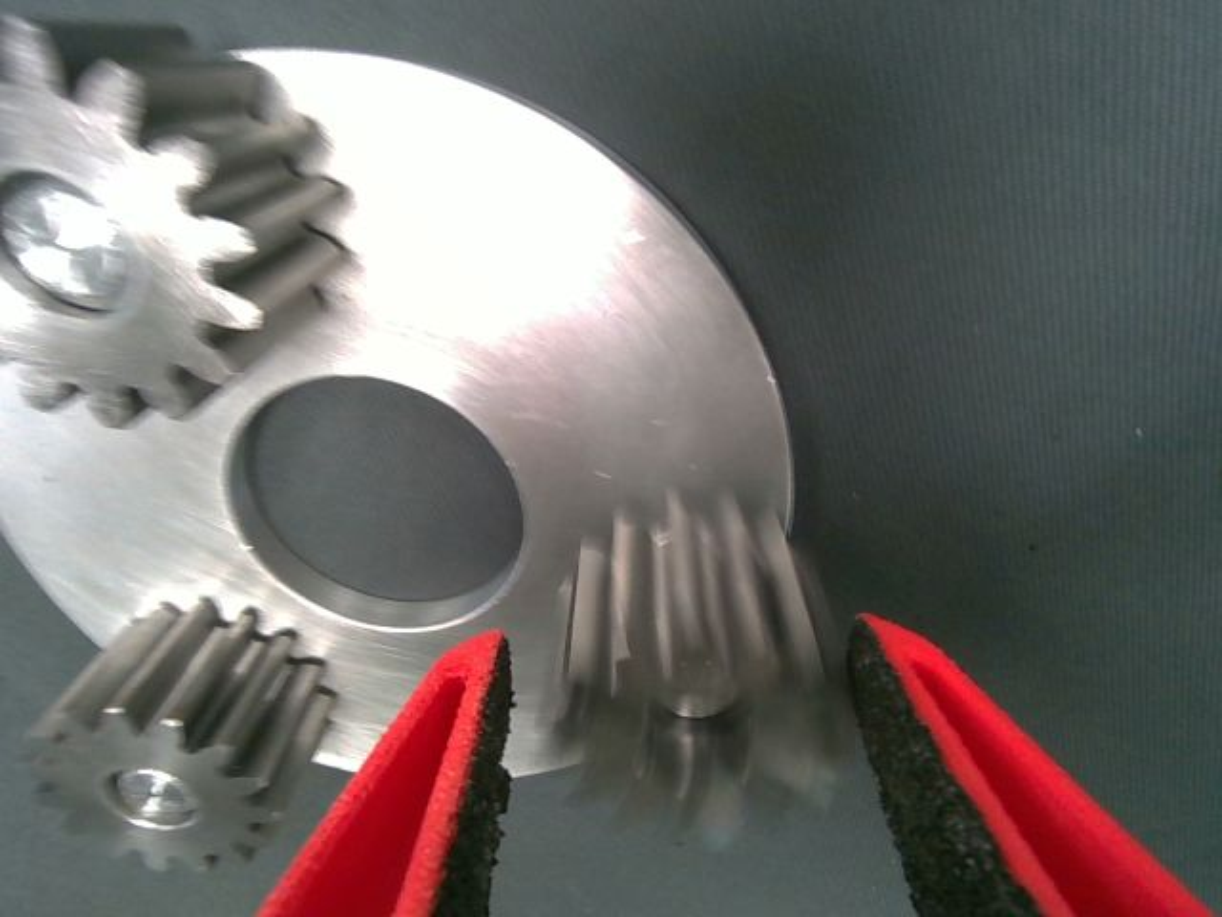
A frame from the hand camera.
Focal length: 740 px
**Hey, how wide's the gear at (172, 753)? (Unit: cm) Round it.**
4 cm

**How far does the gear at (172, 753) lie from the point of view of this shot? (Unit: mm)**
116 mm

